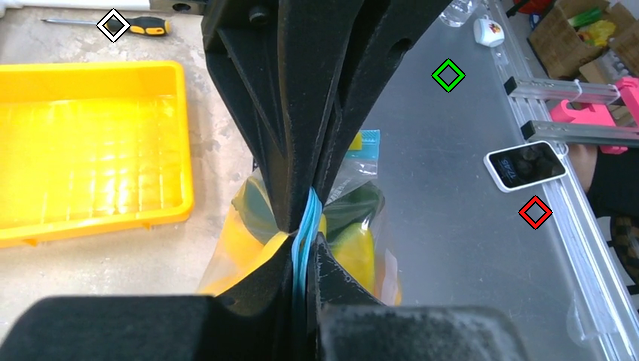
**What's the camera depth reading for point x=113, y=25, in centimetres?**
About 54.6 cm from the camera.

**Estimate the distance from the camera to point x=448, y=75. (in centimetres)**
Around 66.0 cm.

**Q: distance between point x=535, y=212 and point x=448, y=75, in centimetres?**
I'd say 31.3 cm.

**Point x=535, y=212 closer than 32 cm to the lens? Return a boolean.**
False

